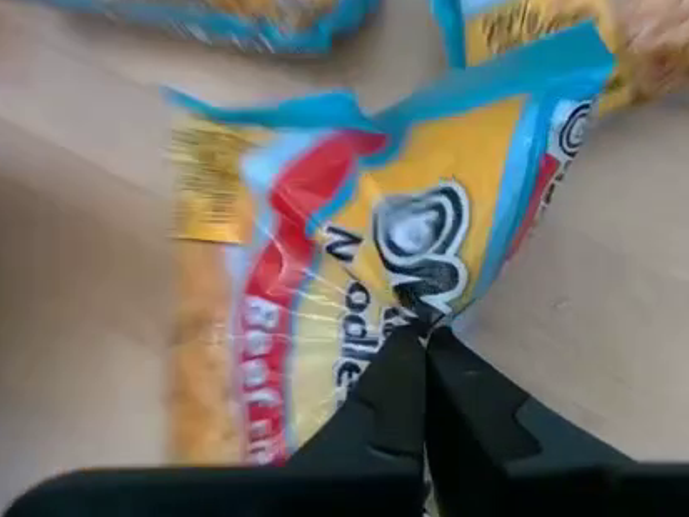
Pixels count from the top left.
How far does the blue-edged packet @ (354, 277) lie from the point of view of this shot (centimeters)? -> 12 centimeters
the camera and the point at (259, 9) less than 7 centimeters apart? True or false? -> false
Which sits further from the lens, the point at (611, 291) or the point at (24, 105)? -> the point at (24, 105)
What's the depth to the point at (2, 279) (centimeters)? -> 20 centimeters
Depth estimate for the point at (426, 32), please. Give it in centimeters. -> 18 centimeters
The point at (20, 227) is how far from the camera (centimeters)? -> 20 centimeters
